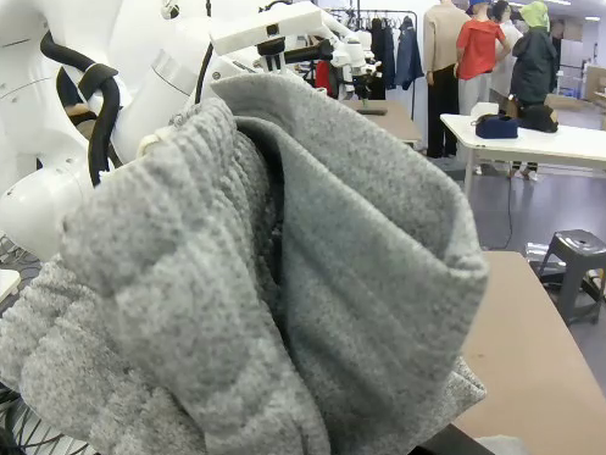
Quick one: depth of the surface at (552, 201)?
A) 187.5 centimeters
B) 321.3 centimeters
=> B
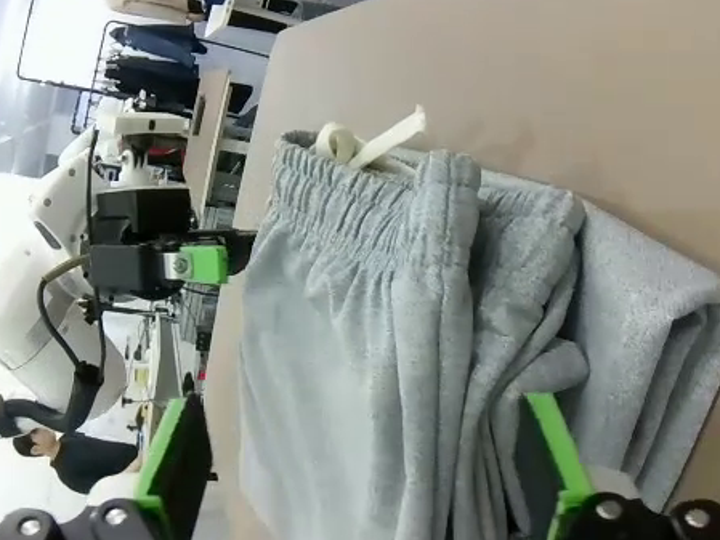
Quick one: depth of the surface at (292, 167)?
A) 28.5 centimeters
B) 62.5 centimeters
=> A
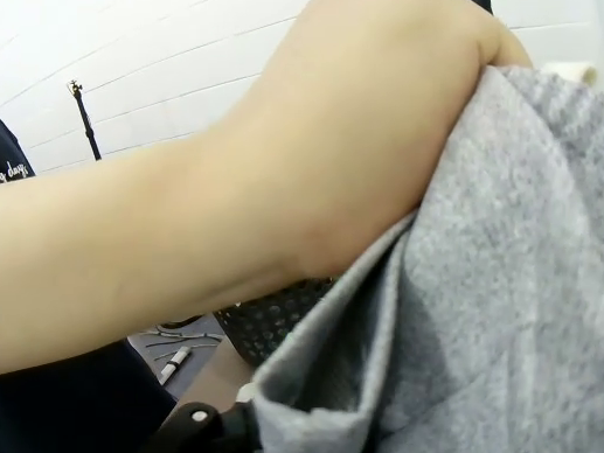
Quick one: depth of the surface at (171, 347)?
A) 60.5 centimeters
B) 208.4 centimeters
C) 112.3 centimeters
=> B
